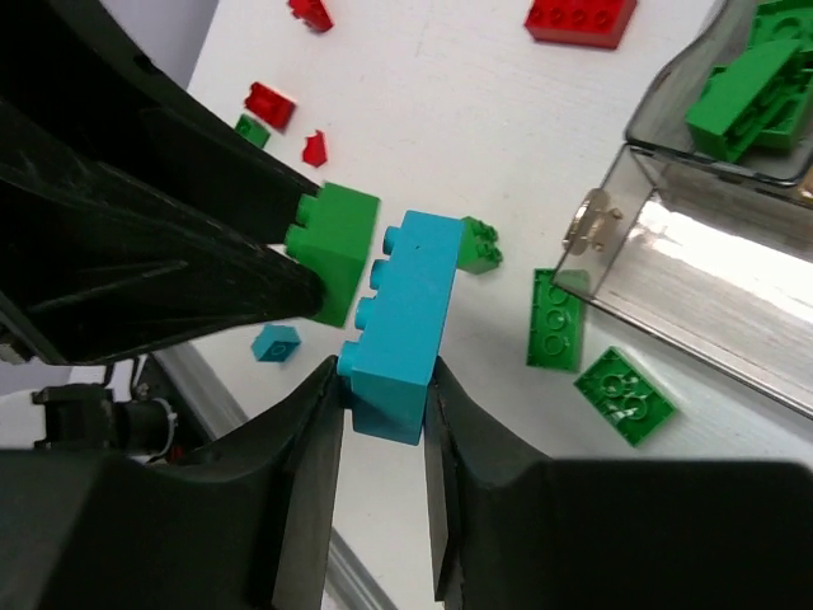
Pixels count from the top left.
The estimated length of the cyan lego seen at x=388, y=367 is 2.7 inches.
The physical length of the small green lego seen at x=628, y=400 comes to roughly 1.8 inches.
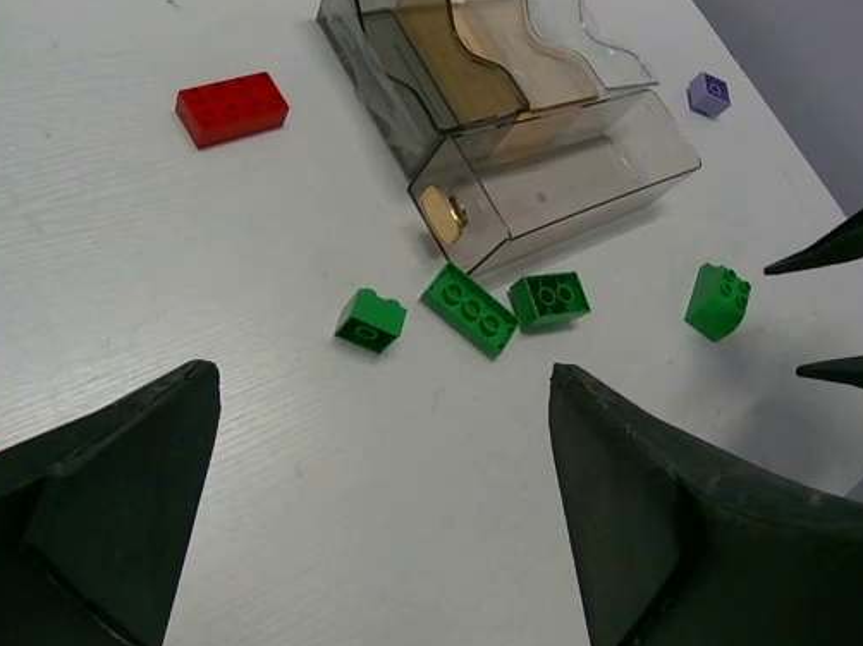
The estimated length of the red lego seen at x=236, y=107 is 2.6 inches.
